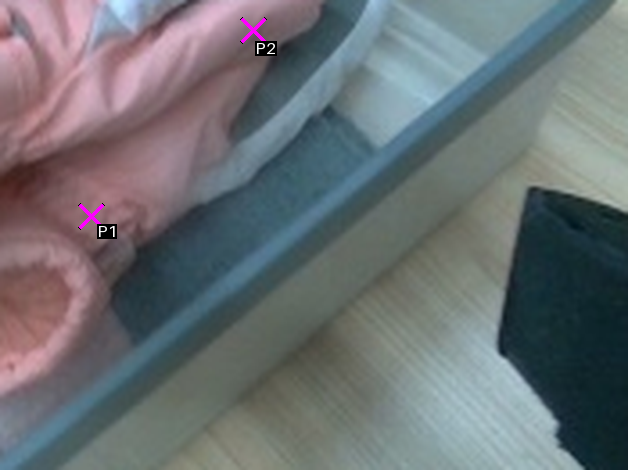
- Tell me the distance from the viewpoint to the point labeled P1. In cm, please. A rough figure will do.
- around 20 centimetres
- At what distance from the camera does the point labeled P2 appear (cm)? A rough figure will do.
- around 21 centimetres
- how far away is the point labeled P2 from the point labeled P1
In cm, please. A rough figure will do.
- around 7 centimetres
